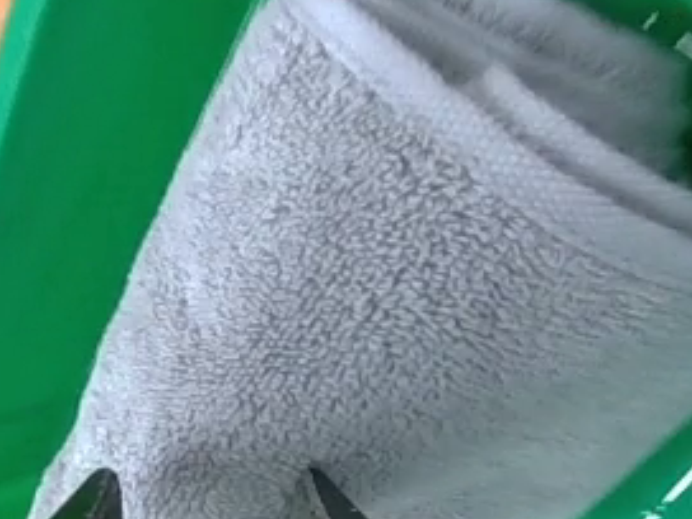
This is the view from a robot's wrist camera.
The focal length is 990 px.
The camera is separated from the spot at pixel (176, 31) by 23.3 cm.
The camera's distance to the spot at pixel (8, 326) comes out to 25.0 cm.
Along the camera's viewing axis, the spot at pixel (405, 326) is 12.9 cm out.
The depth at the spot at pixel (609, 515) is 21.2 cm.
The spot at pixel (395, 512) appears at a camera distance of 14.7 cm.
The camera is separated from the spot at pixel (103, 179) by 24.3 cm.
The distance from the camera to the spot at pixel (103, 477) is 13.9 cm.
